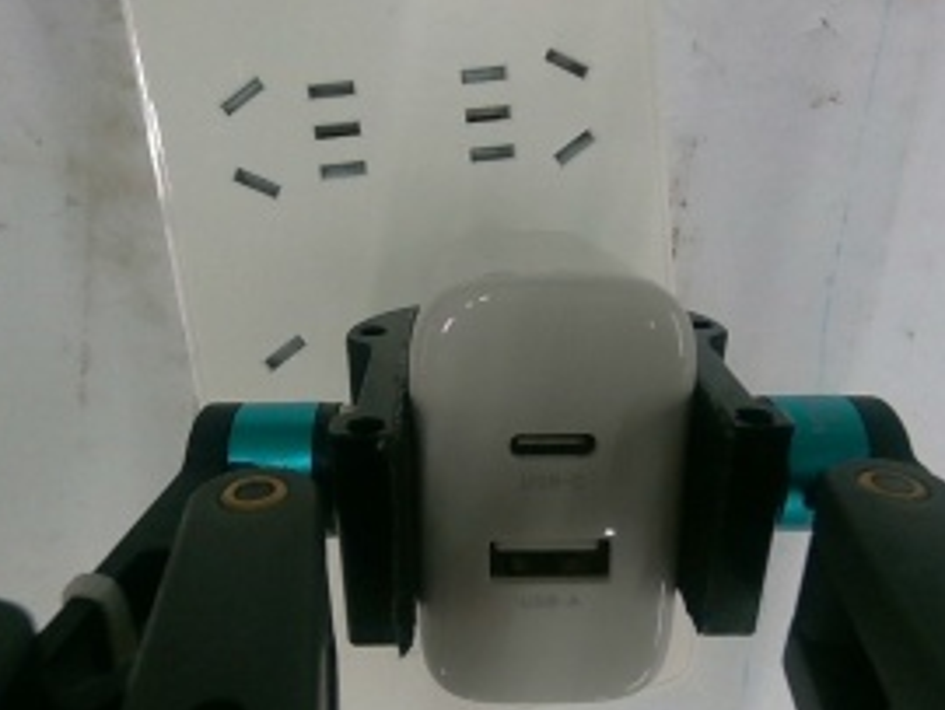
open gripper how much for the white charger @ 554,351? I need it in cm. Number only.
3.1
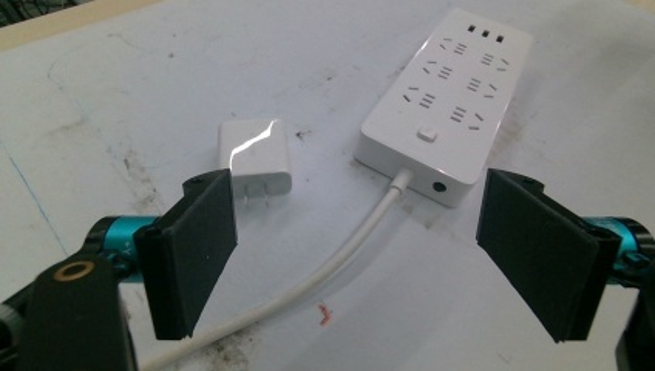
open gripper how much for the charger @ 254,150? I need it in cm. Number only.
4.3
